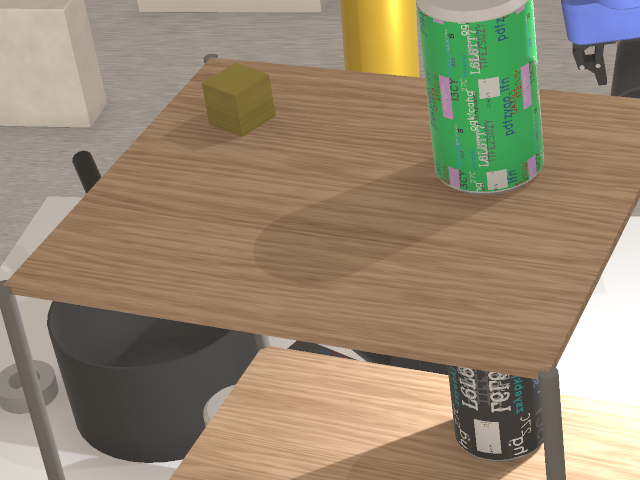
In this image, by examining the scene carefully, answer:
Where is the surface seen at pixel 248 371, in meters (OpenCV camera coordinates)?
(-0.054, 0.100, 1.383)

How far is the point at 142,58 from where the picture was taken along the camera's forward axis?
167.18 inches

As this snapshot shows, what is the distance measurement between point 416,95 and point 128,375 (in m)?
0.564

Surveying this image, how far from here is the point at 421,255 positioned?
1.035 m

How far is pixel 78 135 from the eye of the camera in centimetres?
398.3

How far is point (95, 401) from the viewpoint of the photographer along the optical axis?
5.539 feet

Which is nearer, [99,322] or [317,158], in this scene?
[317,158]

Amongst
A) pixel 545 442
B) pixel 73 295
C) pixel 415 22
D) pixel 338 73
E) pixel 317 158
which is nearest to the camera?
pixel 545 442

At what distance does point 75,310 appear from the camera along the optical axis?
1.788 metres

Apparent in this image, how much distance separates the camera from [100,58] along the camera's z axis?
4.274 metres

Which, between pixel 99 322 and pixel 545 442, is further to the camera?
pixel 99 322

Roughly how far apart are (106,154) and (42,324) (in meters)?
2.003

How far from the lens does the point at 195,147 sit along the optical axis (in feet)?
3.833

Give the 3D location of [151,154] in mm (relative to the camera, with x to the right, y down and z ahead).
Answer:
(-108, -55, 1168)

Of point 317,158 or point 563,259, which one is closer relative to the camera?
point 563,259

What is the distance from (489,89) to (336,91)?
0.630ft

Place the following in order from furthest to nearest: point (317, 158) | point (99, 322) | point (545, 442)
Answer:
point (99, 322), point (317, 158), point (545, 442)

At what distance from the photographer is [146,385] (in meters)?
1.656

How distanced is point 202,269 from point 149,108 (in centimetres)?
302.3

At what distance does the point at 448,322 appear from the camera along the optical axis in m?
0.980

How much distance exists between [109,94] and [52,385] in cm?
237.2

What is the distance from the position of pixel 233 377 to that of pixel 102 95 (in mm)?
2434

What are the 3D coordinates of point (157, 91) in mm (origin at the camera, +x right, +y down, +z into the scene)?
(-366, -335, 4104)
